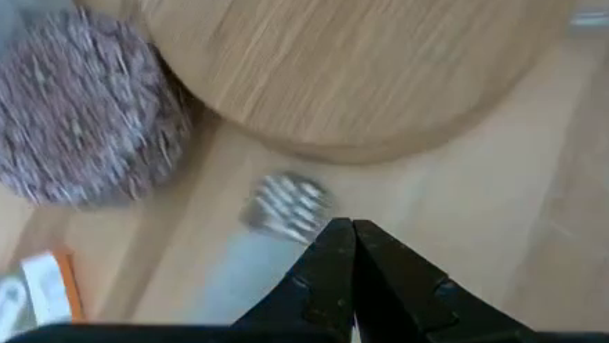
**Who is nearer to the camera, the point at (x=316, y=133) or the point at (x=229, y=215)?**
point at (x=316, y=133)

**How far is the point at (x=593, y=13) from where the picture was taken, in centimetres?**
15.1

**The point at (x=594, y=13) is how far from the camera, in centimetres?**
15.1

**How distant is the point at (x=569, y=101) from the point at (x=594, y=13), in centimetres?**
3.2

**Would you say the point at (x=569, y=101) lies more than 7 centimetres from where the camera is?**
yes

